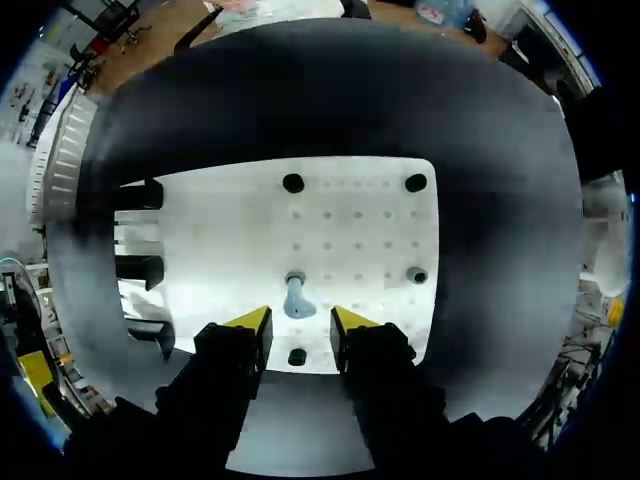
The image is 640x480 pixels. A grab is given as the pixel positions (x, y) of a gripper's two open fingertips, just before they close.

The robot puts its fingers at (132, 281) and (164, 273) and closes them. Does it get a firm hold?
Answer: No

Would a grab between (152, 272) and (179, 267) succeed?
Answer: Yes

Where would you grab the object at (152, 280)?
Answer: [[158, 230], [172, 306]]

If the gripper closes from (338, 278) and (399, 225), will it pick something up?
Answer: No

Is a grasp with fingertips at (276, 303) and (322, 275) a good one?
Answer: Yes

